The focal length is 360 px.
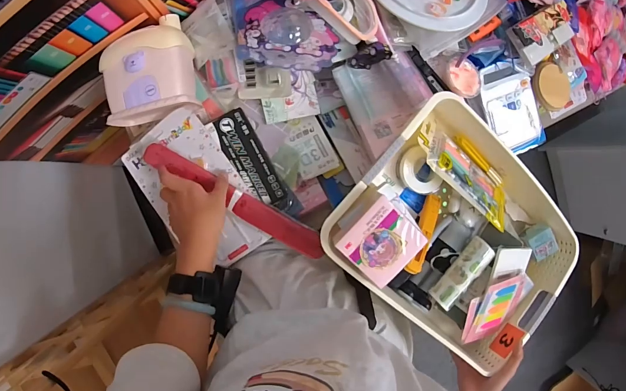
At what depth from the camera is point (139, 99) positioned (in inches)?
17.07

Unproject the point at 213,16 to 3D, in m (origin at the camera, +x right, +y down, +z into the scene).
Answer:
(-0.131, -0.259, 0.462)

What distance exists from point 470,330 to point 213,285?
14.50 inches

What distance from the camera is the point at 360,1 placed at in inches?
17.45

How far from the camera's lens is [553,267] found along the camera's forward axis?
1.609 ft

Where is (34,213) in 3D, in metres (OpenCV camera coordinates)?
(-0.621, 0.036, 0.639)

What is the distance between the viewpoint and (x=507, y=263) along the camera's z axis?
0.456m

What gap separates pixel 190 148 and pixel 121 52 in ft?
0.575

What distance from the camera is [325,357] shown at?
26.1 centimetres

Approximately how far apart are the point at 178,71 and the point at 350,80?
0.785ft

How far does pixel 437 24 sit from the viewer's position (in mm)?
430

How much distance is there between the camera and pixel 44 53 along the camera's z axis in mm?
362

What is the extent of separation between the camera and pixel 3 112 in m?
0.415

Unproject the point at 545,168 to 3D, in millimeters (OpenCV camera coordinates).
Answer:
(1050, -127, 1373)

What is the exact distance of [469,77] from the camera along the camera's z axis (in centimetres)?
50.4

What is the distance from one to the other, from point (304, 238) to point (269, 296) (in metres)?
0.109

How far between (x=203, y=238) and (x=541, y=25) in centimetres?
60.5

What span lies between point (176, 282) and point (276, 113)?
283mm
